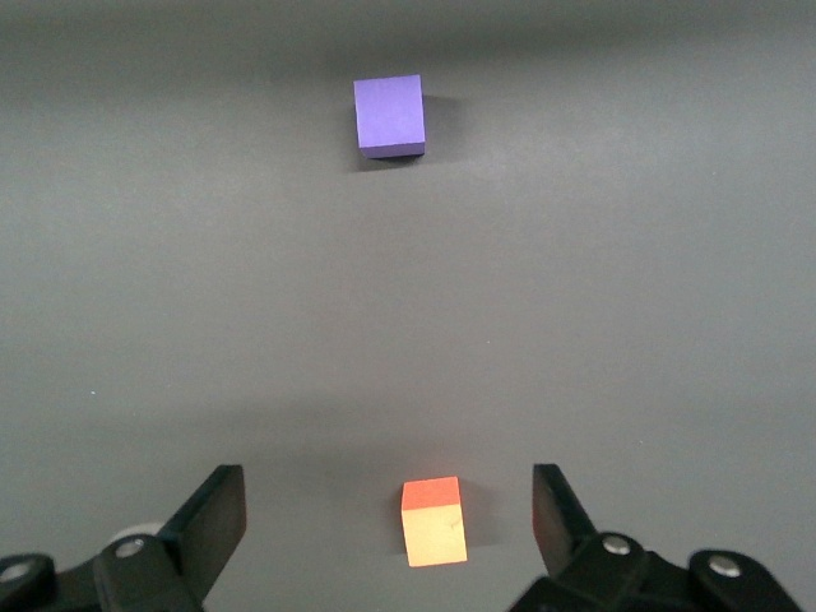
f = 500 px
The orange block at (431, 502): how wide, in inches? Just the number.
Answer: 2.3
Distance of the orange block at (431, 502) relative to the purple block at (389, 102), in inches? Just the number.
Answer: 15.6
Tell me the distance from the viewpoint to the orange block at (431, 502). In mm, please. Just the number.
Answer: 506
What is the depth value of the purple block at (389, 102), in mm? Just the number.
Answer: 453
